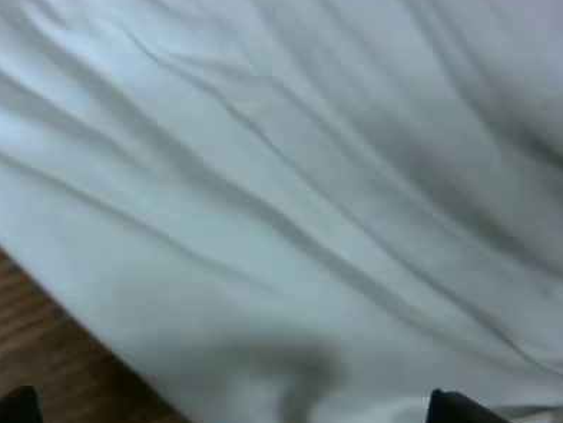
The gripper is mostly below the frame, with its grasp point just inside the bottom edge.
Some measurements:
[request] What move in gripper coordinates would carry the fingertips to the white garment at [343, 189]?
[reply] 1.1 in to the right / 1.1 in up / 2.2 in forward
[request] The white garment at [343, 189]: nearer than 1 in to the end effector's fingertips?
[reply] nope
